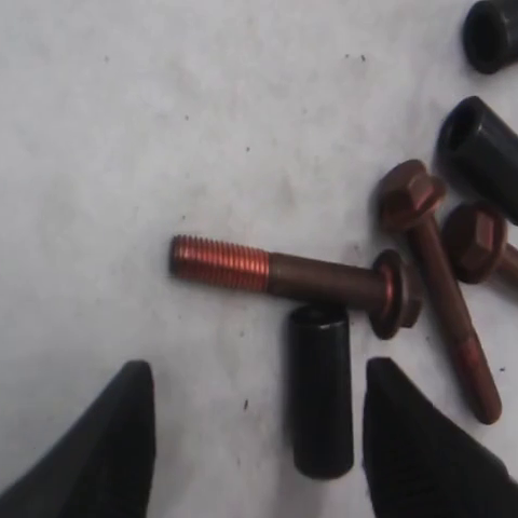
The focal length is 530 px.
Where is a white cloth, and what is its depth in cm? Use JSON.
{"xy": [45, 162], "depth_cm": 11.4}
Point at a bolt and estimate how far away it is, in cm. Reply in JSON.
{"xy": [292, 283], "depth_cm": 12.9}
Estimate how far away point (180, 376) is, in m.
0.13
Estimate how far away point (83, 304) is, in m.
0.12
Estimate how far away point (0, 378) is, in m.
0.11
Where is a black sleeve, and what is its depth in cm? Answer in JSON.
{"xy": [322, 390], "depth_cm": 12.8}
